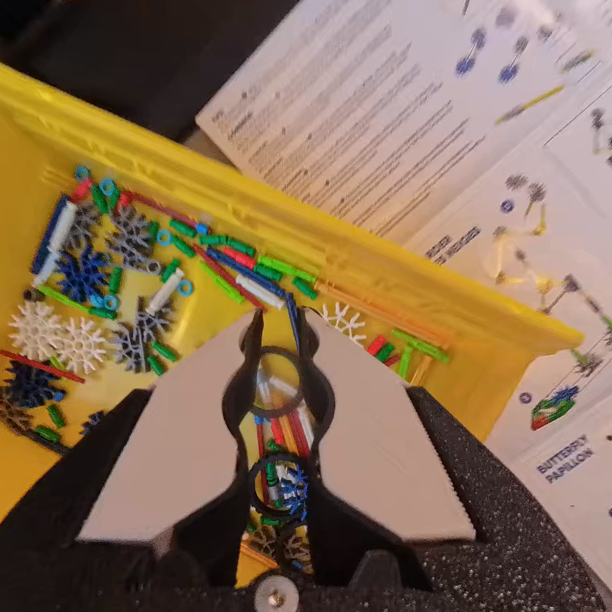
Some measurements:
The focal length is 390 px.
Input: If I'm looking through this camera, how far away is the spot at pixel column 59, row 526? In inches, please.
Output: 2.3 in
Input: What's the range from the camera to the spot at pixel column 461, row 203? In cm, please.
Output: 23.8 cm
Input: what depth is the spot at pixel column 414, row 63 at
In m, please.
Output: 0.241 m
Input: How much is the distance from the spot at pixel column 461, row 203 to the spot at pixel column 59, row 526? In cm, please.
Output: 24.1 cm
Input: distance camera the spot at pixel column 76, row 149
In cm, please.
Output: 20.4 cm
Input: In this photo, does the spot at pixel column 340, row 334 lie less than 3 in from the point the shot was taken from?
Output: no
